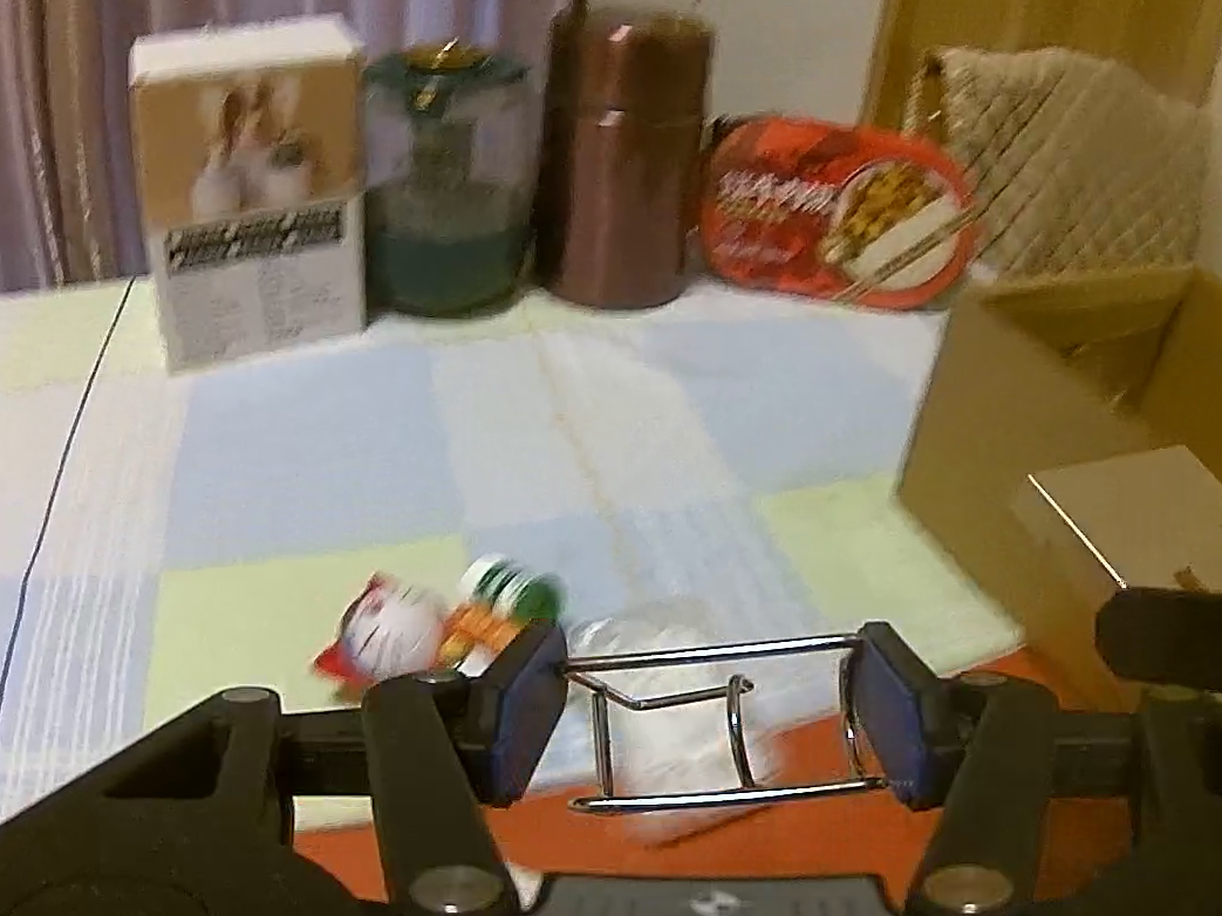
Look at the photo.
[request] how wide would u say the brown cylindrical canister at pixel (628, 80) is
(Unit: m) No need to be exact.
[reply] 0.10 m.
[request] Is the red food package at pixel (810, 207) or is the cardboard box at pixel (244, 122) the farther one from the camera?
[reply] The red food package.
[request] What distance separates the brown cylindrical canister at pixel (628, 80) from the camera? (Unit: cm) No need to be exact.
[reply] 51 cm.
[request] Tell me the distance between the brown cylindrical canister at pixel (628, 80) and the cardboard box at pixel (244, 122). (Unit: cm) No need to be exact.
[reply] 23 cm.
